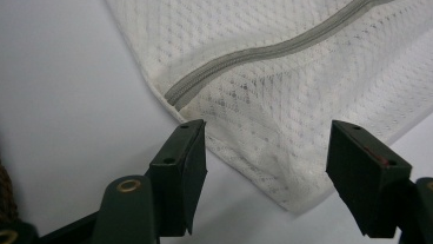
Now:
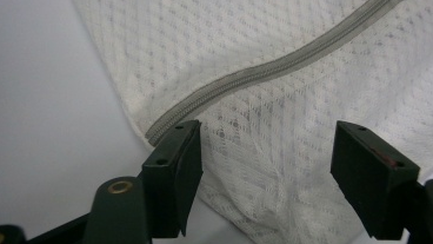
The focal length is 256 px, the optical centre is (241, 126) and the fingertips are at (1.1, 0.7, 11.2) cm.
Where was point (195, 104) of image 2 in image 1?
[210, 71]
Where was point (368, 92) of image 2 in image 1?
[349, 73]
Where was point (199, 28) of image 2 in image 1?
[210, 14]
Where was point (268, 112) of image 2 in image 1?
[270, 83]
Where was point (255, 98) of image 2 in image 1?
[260, 70]
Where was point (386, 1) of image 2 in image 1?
[362, 5]
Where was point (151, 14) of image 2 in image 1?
out of view
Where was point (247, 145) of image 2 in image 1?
[255, 103]
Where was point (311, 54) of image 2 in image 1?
[303, 43]
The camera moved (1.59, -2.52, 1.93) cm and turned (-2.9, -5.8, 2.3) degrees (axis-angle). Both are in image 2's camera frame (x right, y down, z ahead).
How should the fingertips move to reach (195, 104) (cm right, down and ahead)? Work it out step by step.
In image 1: (210, 71)
Lens distortion: small
Corrected for the turn = (210, 71) rotated by (2.9, 5.8, -2.3) degrees = (233, 59)
Shift in y = 59 − 104 = -45 px
Pixels from centre = 59 − 126 = -67 px
Depth = (focal length × move down − pixels from centre × move ahead) ÷ shift = (256 × (-2.52) − (-67) × 1.93) ÷ (-45) = (-645.12 − (-129.31)) ÷ (-45) = -515.81 ÷ (-45) = 11.5 cm
Right of the camera = (x − centre x) × depth ÷ focal length = (195 − 241) × 11.5 ÷ 256 = -2.1 cm
Down from the camera = (y − centre y) × depth ÷ focal length = (104 − 126) × 11.5 ÷ 256 = -1.0 cm
From the fingertips = (right, down, depth) − fingertips = (-2.1, -1.0, 11.5) − (1.1, 0.7, 11.2) = (-3.2, -1.7, 0.3) cm
Between the fingers? maybe
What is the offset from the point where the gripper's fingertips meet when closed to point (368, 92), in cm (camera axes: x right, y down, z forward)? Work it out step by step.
In image 1: (349, 73)
Lens distortion: small
Corrected for the turn = (349, 73) rotated by (2.9, 5.8, -2.3) degrees = (380, 51)
Shift in y = 51 − 92 = -41 px
Pixels from centre = 51 − 126 = -75 px
Depth = (focal length × move down − pixels from centre × move ahead) ÷ shift = (256 × (-2.52) − (-75) × 1.93) ÷ (-41) = (-645.12 − (-144.75)) ÷ (-41) = -500.37 ÷ (-41) = 12.2 cm
Right of the camera = (x − centre x) × depth ÷ focal length = (368 − 241) × 12.2 ÷ 256 = 6.1 cm
Down from the camera = (y − centre y) × depth ÷ focal length = (92 − 126) × 12.2 ÷ 256 = -1.6 cm
From the fingertips = (right, down, depth) − fingertips = (6.1, -1.6, 12.2) − (1.1, 0.7, 11.2) = (5.0, -2.3, 1.0) cm
Between the fingers? no
